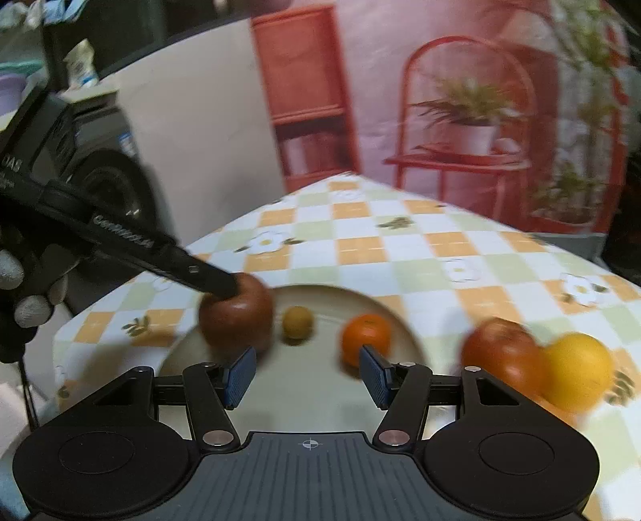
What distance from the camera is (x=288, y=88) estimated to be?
2.055ft

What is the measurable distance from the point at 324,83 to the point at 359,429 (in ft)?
2.37

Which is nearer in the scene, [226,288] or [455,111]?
[226,288]

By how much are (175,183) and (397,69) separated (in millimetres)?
965

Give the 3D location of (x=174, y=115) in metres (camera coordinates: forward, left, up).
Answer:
(0.951, 0.515, 0.638)

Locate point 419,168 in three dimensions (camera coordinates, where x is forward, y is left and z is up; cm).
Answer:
(73.4, -30.5, 30.4)

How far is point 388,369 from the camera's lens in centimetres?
10.3

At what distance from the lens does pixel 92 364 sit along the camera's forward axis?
0.835 feet

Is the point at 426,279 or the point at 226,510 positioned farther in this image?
the point at 426,279

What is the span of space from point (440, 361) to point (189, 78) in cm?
116.8

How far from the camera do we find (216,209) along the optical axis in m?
1.20

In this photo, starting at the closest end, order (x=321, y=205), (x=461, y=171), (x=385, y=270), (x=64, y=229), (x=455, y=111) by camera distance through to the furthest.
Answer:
(x=64, y=229) < (x=385, y=270) < (x=321, y=205) < (x=455, y=111) < (x=461, y=171)

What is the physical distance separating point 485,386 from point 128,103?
1357mm

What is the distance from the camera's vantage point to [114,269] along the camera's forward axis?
863mm

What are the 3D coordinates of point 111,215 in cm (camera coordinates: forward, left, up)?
(12.4, 9.7, 3.2)

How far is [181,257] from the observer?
0.17 metres

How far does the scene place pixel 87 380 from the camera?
0.24 metres

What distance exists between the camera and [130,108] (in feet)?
2.98

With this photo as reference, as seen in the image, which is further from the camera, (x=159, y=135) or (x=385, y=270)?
(x=159, y=135)

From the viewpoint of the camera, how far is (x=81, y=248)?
0.470 feet

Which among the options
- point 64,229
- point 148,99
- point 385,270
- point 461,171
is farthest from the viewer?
point 148,99

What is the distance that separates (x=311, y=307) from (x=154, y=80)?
115.7 centimetres

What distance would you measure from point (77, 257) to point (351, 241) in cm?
29.3
